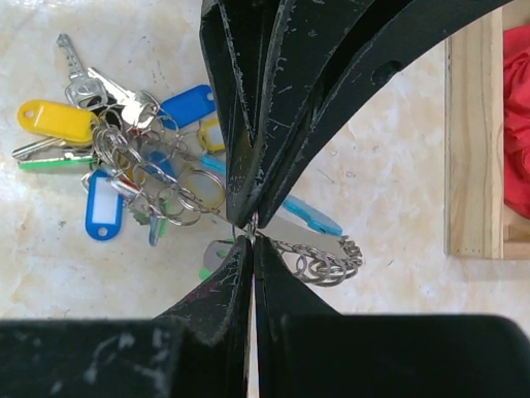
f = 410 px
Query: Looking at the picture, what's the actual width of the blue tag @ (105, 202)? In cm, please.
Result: 2.2
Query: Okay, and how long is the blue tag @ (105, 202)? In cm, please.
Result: 4.2
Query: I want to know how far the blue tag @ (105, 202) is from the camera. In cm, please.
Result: 26.7
